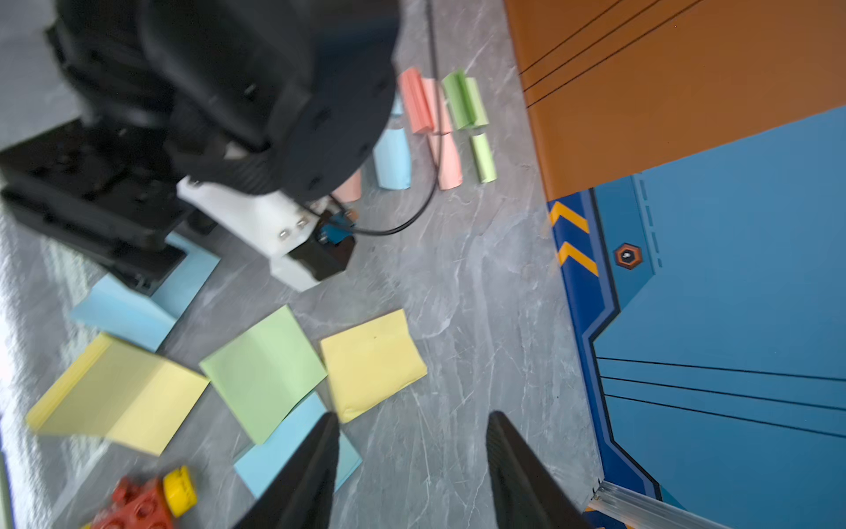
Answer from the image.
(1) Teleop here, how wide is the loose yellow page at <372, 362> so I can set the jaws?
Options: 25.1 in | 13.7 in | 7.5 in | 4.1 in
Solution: 4.1 in
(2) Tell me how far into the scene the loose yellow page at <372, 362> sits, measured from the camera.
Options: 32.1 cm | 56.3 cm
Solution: 32.1 cm
